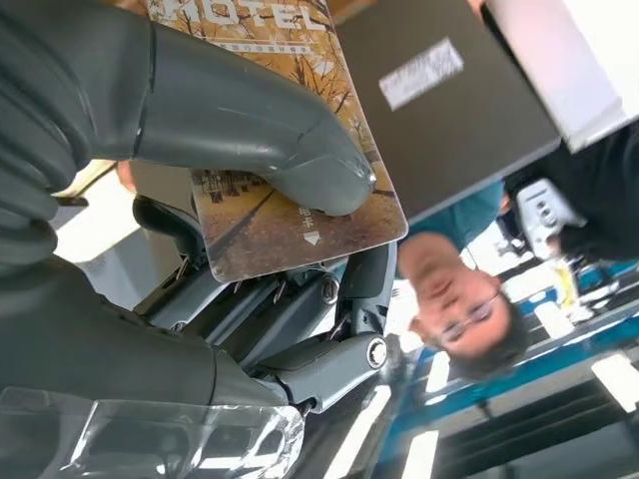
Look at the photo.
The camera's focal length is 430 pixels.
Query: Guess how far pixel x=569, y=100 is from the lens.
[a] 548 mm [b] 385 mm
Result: [a]
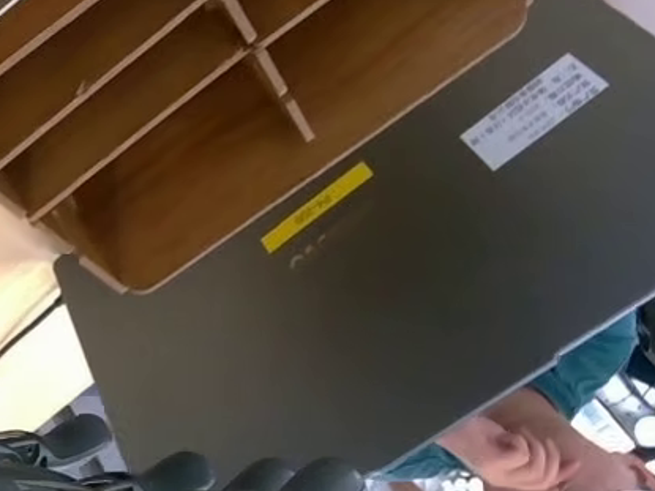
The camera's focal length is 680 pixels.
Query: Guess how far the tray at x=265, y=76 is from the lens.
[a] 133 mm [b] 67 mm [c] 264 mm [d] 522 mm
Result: [c]
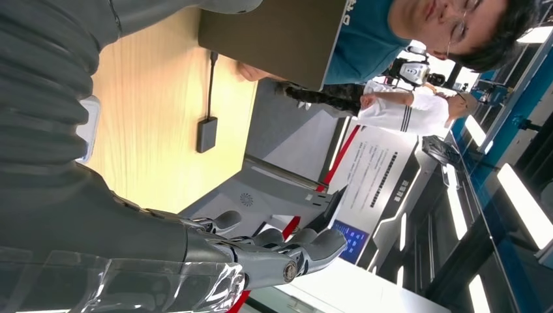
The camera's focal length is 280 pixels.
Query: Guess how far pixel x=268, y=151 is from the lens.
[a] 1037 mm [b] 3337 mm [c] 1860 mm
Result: [b]
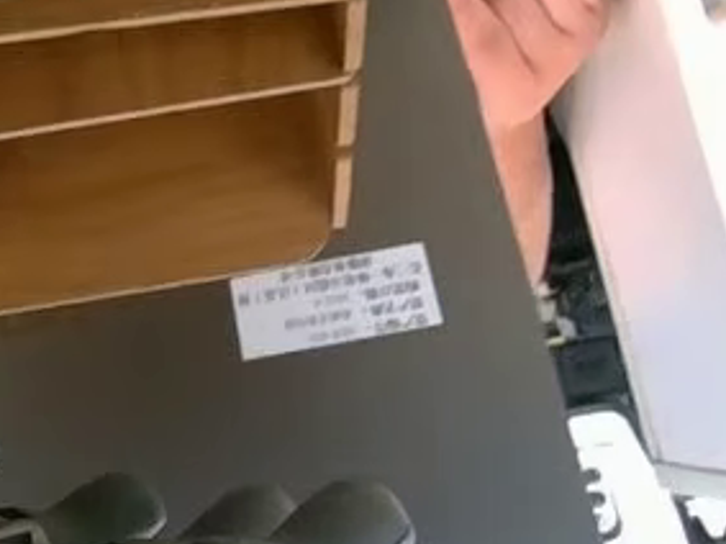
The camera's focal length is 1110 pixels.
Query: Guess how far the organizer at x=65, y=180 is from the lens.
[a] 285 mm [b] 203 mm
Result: [a]
